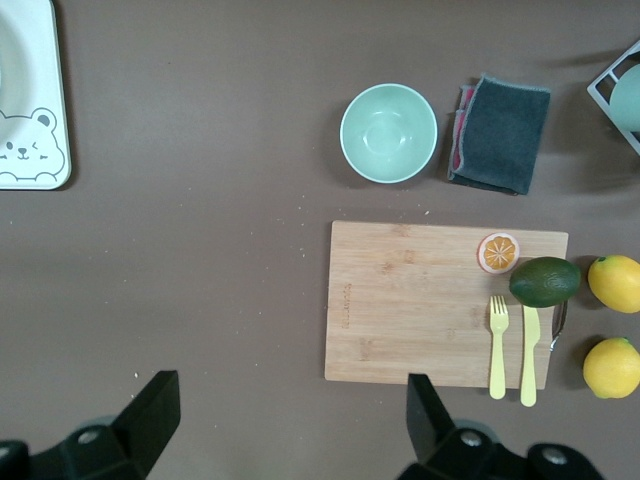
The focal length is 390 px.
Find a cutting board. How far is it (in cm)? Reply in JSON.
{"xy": [407, 309], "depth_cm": 55.3}
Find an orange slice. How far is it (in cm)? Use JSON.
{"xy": [498, 252], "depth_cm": 53.1}
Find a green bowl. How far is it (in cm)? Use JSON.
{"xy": [390, 127], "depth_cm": 50.7}
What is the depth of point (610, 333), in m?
0.565
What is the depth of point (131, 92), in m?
0.525
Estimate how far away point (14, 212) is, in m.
0.555
